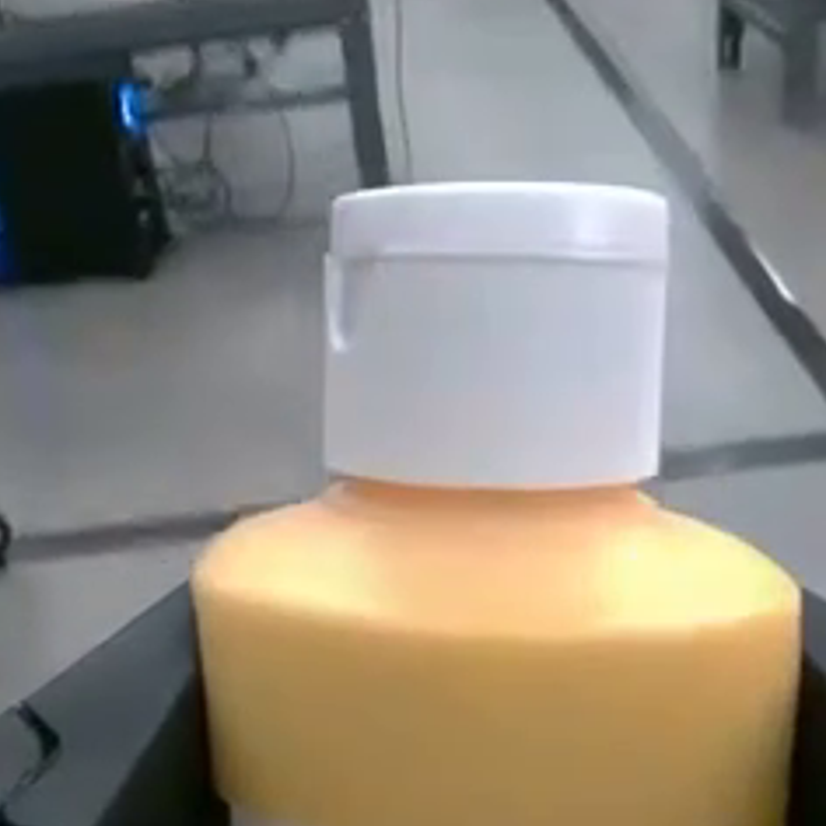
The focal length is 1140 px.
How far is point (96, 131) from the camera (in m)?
2.53
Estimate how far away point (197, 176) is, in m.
2.93
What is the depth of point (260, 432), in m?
2.10
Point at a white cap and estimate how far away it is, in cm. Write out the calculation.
Location: (502, 330)
Opposite edges: (327, 336), (663, 336)
Span in pixels = 663 - 327 = 336 px
Real span ~ 2.5 cm
Distance = focal length * real span / span in pixels = 1140 * 2.5 / 336 = 8.5 cm
